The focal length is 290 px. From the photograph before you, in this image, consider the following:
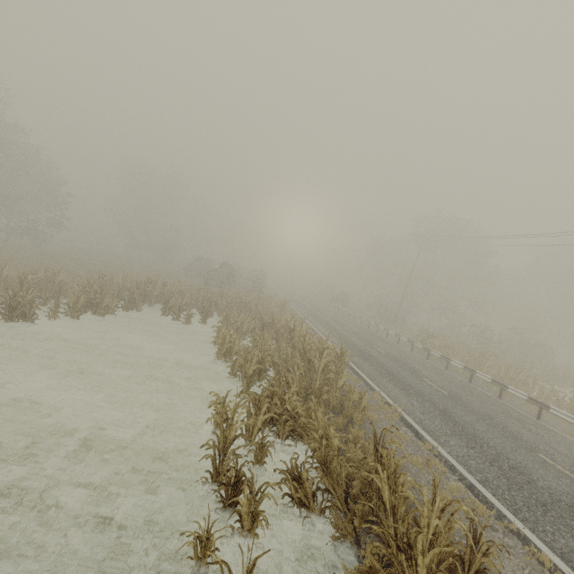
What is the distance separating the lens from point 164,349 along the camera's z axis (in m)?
14.0

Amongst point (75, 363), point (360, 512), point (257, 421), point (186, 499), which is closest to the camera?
point (360, 512)

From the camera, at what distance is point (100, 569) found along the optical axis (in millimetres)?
4371

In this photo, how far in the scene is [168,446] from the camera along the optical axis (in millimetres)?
7352

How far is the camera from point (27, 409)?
24.8 feet

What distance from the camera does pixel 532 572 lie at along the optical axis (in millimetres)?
5000

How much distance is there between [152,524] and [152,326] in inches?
504

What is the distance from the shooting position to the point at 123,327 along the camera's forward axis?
15.4m

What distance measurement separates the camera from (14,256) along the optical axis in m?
25.3

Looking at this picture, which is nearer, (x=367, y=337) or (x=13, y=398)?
(x=13, y=398)

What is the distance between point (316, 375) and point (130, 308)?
40.9 feet

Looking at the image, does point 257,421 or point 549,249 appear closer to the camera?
point 257,421

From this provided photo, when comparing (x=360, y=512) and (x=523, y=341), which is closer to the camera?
(x=360, y=512)

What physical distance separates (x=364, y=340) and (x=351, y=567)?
1762 cm

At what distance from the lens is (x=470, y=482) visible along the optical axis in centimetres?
705

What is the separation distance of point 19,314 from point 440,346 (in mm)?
24973

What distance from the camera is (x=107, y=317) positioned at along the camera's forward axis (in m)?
15.8

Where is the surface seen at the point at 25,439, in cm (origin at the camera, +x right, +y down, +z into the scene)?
(-599, 348, 657)

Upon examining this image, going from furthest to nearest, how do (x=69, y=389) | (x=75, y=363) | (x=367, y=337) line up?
(x=367, y=337), (x=75, y=363), (x=69, y=389)
